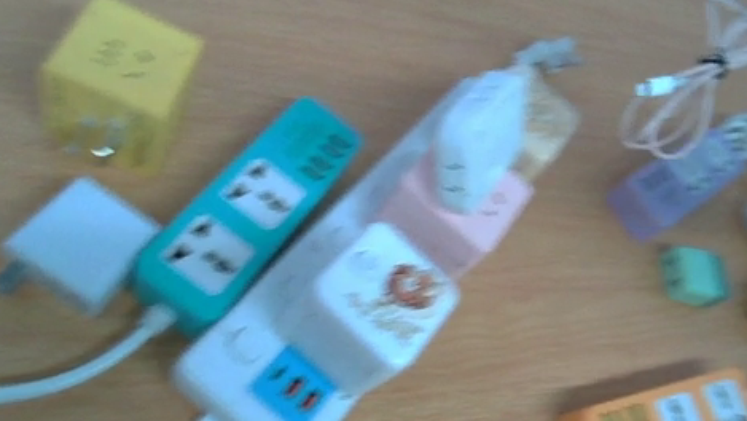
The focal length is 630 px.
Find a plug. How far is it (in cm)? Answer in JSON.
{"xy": [78, 246], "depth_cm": 29.1}
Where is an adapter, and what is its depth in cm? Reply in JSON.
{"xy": [214, 249], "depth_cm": 31.6}
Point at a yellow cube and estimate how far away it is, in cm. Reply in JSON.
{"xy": [113, 82], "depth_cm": 29.8}
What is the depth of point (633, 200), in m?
0.485
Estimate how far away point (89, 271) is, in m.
0.289
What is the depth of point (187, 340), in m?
0.322
